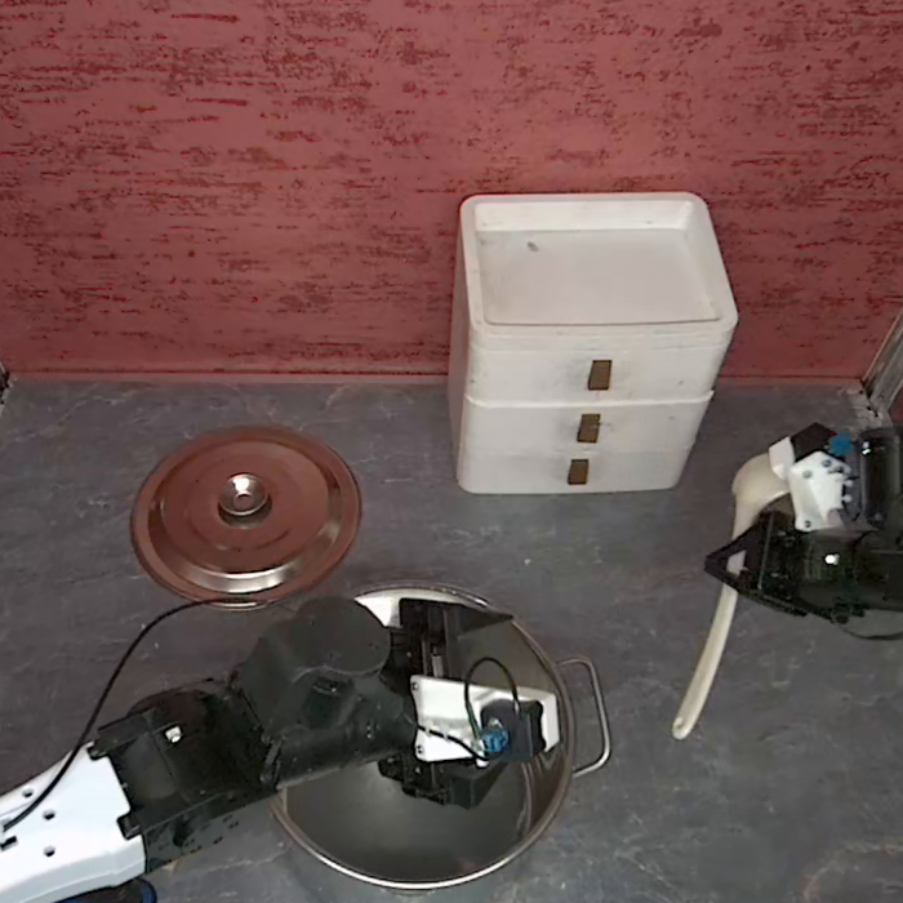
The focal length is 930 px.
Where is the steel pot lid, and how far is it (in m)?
(234, 517), 1.080 m
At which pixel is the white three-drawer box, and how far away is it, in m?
(590, 334), 0.933 m
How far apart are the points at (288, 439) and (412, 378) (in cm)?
19.7
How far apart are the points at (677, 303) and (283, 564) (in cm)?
51.2
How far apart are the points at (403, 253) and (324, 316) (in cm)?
14.0
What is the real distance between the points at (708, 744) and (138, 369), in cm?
84.5
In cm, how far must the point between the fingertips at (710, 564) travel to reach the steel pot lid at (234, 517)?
53.6
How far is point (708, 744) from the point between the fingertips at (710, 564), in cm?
23.0
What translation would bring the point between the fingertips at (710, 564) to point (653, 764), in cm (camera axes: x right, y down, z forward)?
-1.8, 20.7, 11.2
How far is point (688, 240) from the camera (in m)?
1.042
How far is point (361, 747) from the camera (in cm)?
56.8
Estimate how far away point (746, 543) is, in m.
0.757
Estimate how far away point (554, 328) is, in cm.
94.1
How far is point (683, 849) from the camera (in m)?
0.861
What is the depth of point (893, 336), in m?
1.199
